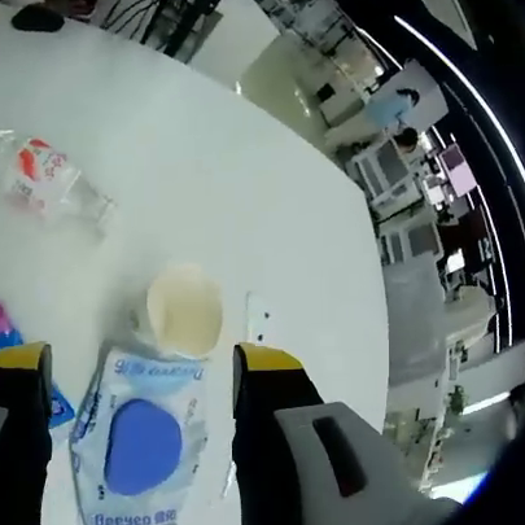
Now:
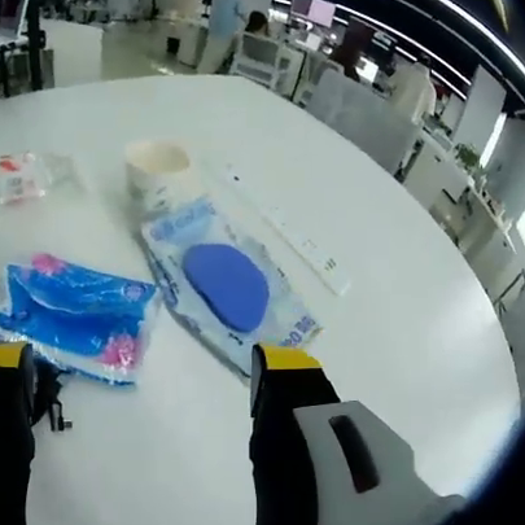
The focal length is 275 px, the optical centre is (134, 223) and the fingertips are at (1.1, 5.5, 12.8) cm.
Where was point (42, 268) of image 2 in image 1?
out of view
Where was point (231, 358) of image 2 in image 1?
[83, 505]
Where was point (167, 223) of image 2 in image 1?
[141, 365]
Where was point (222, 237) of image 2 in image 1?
[179, 409]
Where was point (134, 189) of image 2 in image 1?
[134, 316]
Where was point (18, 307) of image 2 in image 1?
out of view
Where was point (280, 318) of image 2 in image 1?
[153, 501]
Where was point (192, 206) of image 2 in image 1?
[181, 364]
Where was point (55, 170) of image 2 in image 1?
[84, 202]
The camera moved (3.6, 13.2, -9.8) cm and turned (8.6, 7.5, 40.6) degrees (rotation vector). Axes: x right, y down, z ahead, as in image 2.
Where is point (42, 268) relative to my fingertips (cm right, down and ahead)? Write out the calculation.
Match in image 1: out of view, so can't triangulate
Depth by eye: about 26.4 cm
Right of the camera: about -9.4 cm
Down from the camera: about 4.6 cm
From the fingertips = (right, down, depth) - fingertips = (-9.4, 4.6, 26.4) - (1.1, 5.5, 12.8) = (-10.5, -0.9, 13.6) cm
Is that point where the fingertips would close? no
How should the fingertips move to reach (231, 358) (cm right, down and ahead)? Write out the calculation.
Match in image 1: (83, 505)
Lens distortion: too large to triangulate
Depth by eye: about 21.2 cm
Right of the camera: about 8.5 cm
Down from the camera: about 12.0 cm
From the fingertips = (right, down, depth) - fingertips = (8.5, 12.0, 21.2) - (1.1, 5.5, 12.8) = (7.4, 6.5, 8.4) cm
Is that point where the fingertips would close? no
